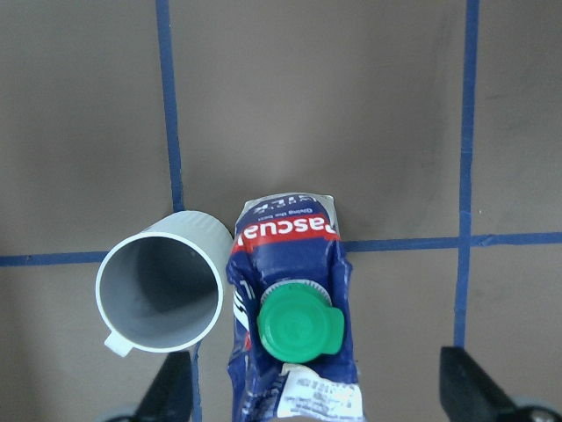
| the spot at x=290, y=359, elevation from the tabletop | 196 mm |
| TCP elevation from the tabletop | 199 mm |
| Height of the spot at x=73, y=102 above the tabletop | 0 mm |
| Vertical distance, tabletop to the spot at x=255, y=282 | 180 mm |
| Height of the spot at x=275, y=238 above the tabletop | 170 mm |
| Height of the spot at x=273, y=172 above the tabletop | 0 mm |
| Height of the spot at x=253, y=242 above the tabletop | 170 mm |
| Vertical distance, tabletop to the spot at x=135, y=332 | 89 mm |
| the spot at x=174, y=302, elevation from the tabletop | 28 mm |
